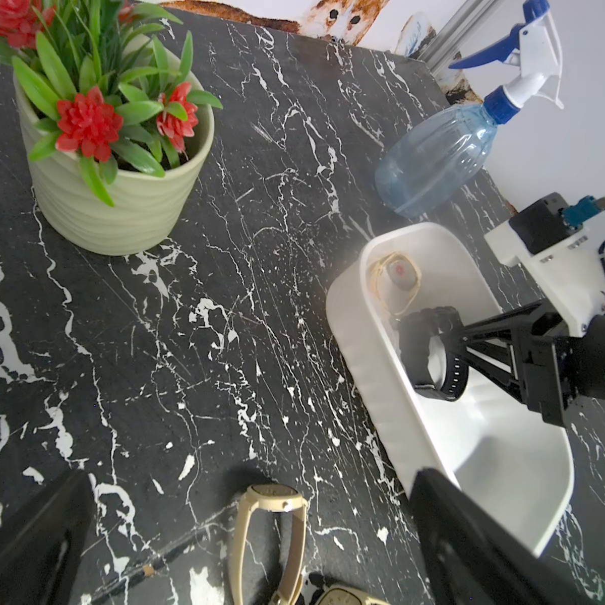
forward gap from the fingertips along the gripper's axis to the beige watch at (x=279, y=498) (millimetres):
70
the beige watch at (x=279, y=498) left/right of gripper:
right
